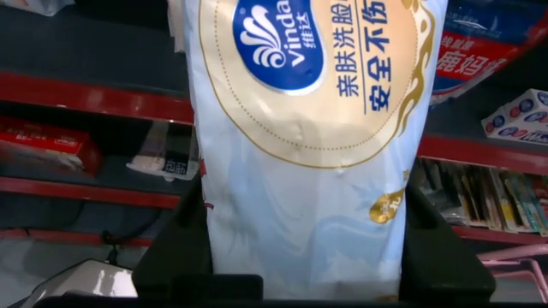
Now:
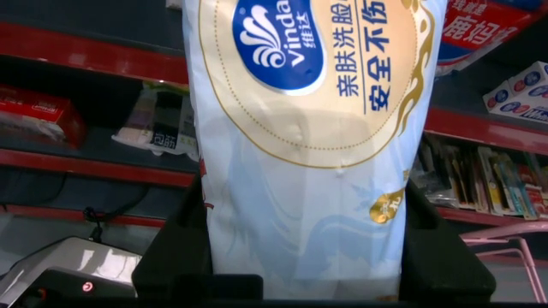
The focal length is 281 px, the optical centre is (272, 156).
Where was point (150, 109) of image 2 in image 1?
[162, 138]
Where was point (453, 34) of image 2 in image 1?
[444, 67]
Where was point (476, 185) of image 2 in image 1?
[487, 201]
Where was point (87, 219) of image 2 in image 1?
[104, 242]
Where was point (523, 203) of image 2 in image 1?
[539, 219]
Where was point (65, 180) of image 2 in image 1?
[83, 206]
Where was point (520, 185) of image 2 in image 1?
[534, 200]
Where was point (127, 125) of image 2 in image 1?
[140, 153]
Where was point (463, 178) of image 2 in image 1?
[474, 195]
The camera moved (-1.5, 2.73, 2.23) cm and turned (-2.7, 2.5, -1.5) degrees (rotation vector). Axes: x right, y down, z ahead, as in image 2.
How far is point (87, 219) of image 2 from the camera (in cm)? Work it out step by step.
In image 1: (104, 242)
Lens distortion: small
Without the rotation = (104, 242) rotated by (2.7, -2.5, 1.5) degrees = (87, 225)
Disparity in y = 225 − 219 = 6 px, too small to triangulate
Depth by eye ≈ 93.8 cm
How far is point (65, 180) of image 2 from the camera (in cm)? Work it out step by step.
In image 1: (83, 206)
Lens distortion: small
Without the rotation = (83, 206) rotated by (2.7, -2.5, 1.5) degrees = (65, 189)
Disparity in y = 189 − 180 = 9 px, too small to triangulate
Depth by eye ≈ 98.0 cm
